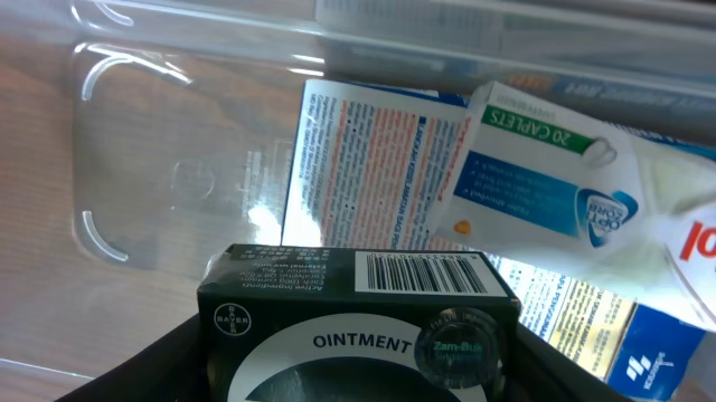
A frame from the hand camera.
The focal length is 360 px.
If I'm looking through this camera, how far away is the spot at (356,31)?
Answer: 155 millimetres.
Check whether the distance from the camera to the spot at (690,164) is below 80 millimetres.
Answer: No.
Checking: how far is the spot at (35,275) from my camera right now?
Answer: 193 millimetres.
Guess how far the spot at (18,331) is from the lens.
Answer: 201 millimetres.
